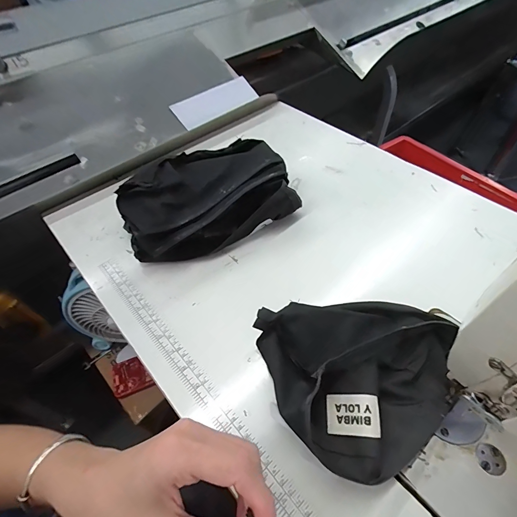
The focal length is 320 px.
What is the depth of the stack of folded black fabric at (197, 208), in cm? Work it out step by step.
Endpoints: (124, 229), (286, 170)
Real span ≈ 24.5 cm
Apparent span = √((286 − 124)² + (229 − 170)²) = 172 px
Depth = focal length × real span ÷ apparent span = 320 × 24.5 ÷ 172 = 45.6 cm
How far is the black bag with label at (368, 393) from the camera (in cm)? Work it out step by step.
Endpoints: (252, 325), (457, 325)
Real span ≈ 20.1 cm
Apparent span = 457 − 252 = 205 px
Depth = focal length × real span ÷ apparent span = 320 × 20.1 ÷ 205 = 31.4 cm
